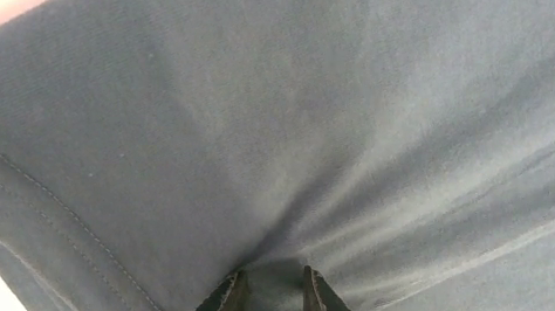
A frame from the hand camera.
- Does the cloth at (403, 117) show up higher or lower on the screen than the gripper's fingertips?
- Higher
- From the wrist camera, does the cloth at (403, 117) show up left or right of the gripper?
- Right
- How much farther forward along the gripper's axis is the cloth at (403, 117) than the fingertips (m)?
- 0.034 metres
